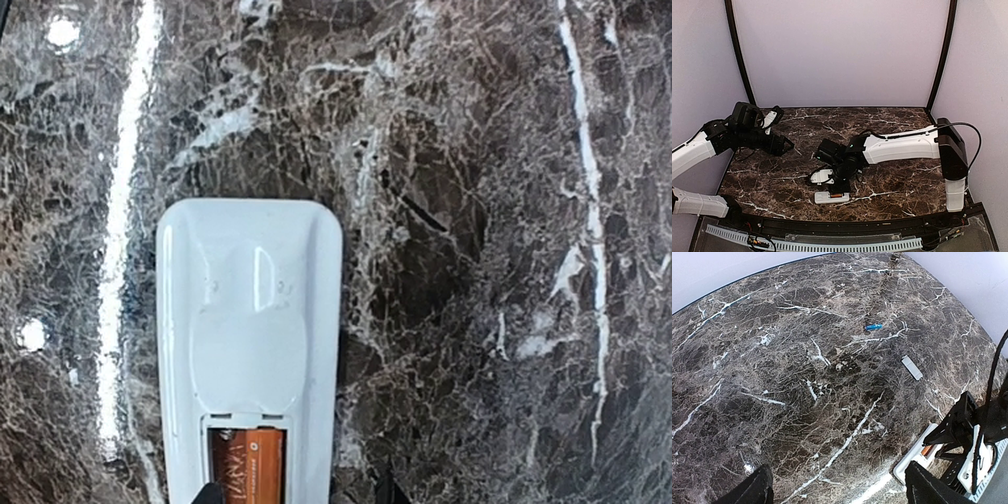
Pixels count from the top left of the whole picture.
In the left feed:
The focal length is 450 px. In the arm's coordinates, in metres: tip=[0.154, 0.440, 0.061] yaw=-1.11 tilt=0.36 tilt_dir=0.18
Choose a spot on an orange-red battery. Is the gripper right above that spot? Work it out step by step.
Orange-red battery: pixel (262, 485)
Where the gripper would land: (291, 453)
Gap right in the image ≈ -0.008 m
Gap up in the image ≈ -0.010 m
Image right, in the arm's axes = (cos(yaw), sin(yaw)) = (cos(-1.11), sin(-1.11)) = (0.445, -0.896)
Image up, in the arm's axes = (-sin(yaw), cos(yaw)) = (0.896, 0.445)
Move = gap right · image right + gap up · image up = -0.008 · (0.445, -0.896) + (-0.010) · (0.896, 0.445) = (-0.013, 0.003) m
New position = tip + move = (0.154, 0.440) + (-0.013, 0.003) = (0.141, 0.443) m
Distance to move = √((-0.013)² + 0.003²) = 0.013 m
Lined up (within 0.02 m)? 0.013 < 0.02, so yes
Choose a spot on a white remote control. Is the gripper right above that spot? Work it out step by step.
White remote control: pixel (248, 352)
Where the gripper would land: (291, 453)
Gap right in the image ≈ -0.012 m
Gap up in the image ≈ 0.030 m
Image right, in the arm's axes = (cos(yaw), sin(yaw)) = (cos(-1.11), sin(-1.11)) = (0.445, -0.896)
Image up, in the arm's axes = (-sin(yaw), cos(yaw)) = (0.896, 0.445)
Move = gap right · image right + gap up · image up = -0.012 · (0.445, -0.896) + 0.030 · (0.896, 0.445) = (0.022, 0.024) m
New position = tip + move = (0.154, 0.440) + (0.022, 0.024) = (0.176, 0.464) m
Distance to move = √(0.022² + 0.024²) = 0.033 m
Lined up (within 0.02 m)? 0.033 ≥ 0.02, so no
